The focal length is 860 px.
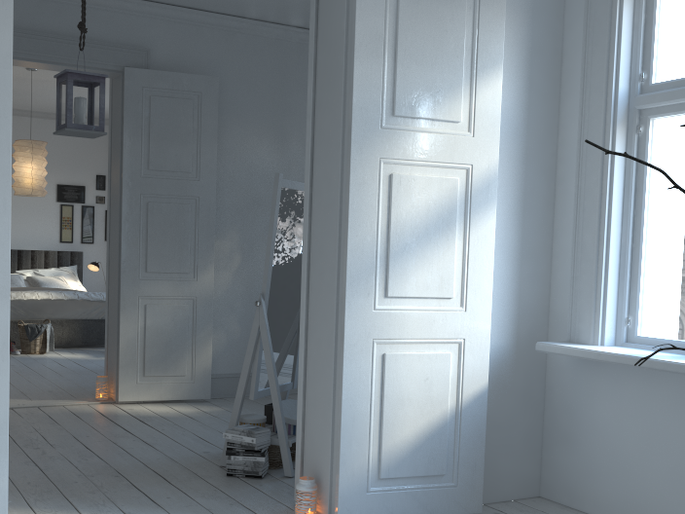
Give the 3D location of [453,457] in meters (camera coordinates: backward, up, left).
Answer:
(-3.60, -0.84, -0.47)

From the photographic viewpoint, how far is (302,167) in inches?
267

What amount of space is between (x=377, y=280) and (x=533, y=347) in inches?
38.6

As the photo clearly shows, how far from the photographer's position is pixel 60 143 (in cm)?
1127

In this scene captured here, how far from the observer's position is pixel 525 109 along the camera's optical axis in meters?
3.94

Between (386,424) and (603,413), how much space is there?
0.99m

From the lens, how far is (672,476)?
3.43 meters

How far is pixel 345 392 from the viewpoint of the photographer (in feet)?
11.2

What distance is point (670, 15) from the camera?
3646mm

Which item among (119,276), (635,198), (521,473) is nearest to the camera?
(635,198)

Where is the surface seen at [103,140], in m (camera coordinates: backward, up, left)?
(-11.57, 1.56, 3.21)

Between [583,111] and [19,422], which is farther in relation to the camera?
[19,422]

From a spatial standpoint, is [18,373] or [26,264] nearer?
[18,373]

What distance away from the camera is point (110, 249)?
20.4 feet

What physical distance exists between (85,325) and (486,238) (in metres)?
6.65

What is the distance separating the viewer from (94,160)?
1150cm

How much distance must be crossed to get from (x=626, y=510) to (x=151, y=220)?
376cm

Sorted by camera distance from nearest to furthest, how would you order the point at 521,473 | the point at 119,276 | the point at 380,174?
the point at 380,174 < the point at 521,473 < the point at 119,276

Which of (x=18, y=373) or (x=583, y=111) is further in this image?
(x=18, y=373)

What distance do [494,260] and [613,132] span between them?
0.72 metres

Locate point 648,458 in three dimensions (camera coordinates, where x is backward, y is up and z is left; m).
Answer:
(-3.53, -0.83, -1.25)

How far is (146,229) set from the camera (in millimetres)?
6048

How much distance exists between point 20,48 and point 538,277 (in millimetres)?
3724
